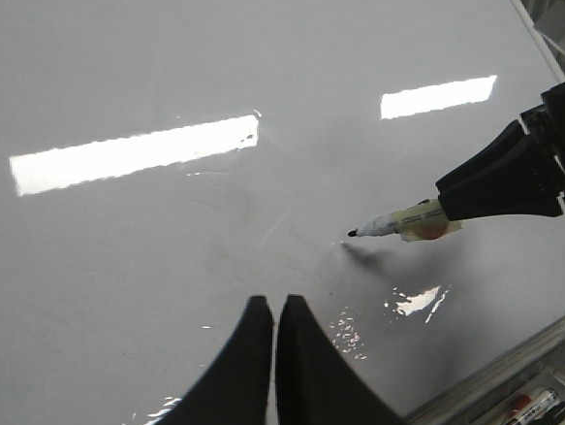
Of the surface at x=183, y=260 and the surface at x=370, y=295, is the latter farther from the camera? yes
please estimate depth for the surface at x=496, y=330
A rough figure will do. 17 inches
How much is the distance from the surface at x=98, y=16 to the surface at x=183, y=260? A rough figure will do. 8 inches
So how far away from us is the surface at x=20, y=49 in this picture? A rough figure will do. 13 inches
